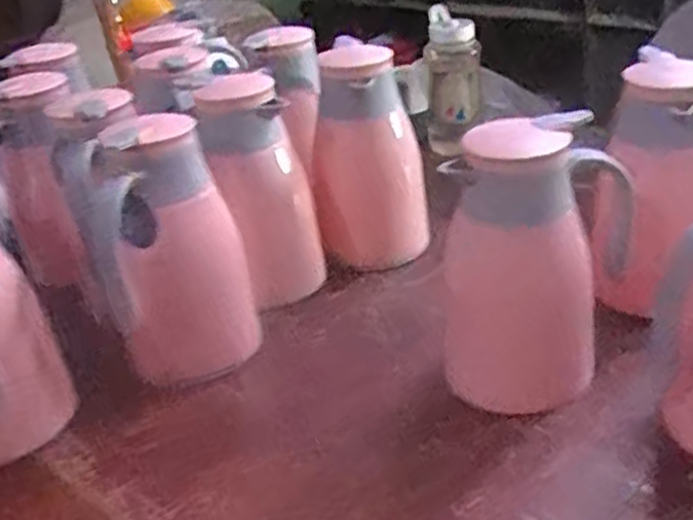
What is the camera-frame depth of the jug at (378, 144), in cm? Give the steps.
Edges: (351, 43), (380, 270)
Real span parallel to the image plane ≈ 28.1 cm
Span in pixels = √((380 - 351)² + (270 - 43)²) = 229 px
Focal length ≈ 770 px
Distance from the camera = focal length × real span / span in pixels = 770 × 28.1 / 229 = 94.5 cm
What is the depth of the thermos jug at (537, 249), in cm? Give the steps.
Edges: (528, 117), (533, 414)
Real span parallel to the image plane ≈ 26.9 cm
Span in pixels = √((533 - 528)² + (414 - 117)²) = 297 px
Distance from the camera = focal length × real span / span in pixels = 770 × 26.9 / 297 = 69.7 cm
